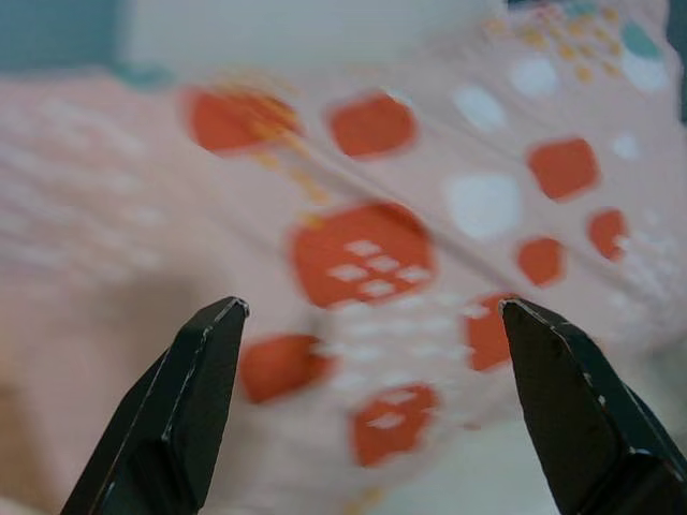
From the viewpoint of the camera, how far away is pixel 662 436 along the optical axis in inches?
2.69

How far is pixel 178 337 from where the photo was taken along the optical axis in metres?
0.088

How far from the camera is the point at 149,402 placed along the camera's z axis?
0.244 feet

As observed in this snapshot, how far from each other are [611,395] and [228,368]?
7.6 centimetres

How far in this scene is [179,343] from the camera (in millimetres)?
86

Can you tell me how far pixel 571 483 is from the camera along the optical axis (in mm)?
80

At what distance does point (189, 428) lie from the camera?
0.075 m

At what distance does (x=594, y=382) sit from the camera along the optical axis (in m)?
0.077

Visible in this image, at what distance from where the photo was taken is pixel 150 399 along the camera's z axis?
0.075 m

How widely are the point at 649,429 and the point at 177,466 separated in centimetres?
7.6

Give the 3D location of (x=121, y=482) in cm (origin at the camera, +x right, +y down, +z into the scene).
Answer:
(-3.3, 3.3, 6.4)

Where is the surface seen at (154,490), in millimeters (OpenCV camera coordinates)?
(-31, 38, 71)

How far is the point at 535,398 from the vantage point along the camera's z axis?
96mm

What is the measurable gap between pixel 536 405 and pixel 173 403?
74 mm

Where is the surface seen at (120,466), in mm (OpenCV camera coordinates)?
(-33, 31, 65)
